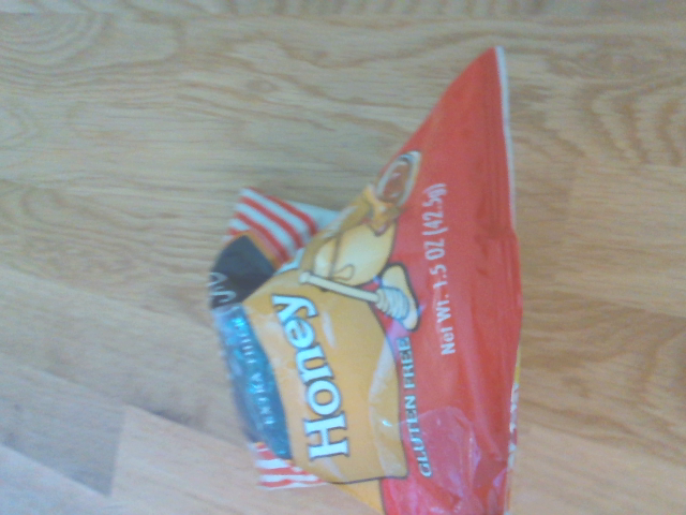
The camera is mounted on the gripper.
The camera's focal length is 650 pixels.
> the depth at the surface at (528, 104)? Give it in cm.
Depth: 24.4 cm.
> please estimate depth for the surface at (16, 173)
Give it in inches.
Approximately 15.0 in.
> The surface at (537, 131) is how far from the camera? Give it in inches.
9.5 in from the camera.
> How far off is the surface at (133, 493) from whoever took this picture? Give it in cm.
Estimated at 32.5 cm.
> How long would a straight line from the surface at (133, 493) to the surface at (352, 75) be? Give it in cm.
Best guess: 22.7 cm.
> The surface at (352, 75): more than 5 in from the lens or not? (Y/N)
Y
